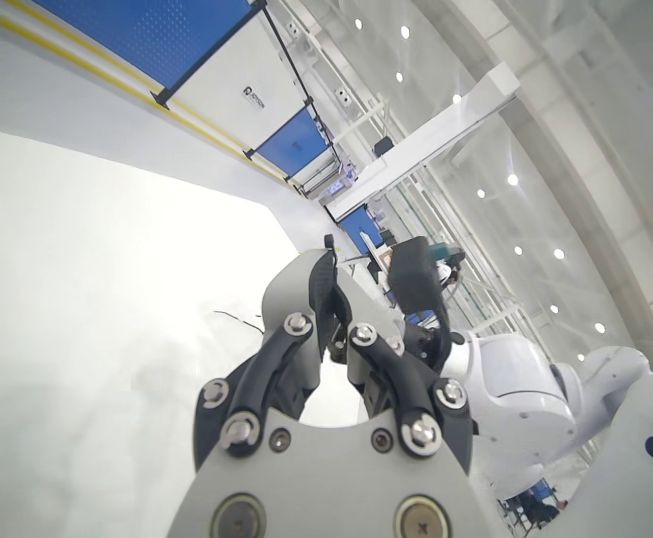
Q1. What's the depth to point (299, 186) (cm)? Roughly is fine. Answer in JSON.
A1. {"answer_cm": 470}

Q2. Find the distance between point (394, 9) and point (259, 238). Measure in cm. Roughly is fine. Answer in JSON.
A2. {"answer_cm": 534}

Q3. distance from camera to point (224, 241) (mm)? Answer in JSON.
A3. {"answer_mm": 468}

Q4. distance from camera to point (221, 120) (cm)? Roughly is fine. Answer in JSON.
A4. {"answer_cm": 252}

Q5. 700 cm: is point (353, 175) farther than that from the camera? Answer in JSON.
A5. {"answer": false}

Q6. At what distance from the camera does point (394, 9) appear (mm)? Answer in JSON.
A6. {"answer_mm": 3698}

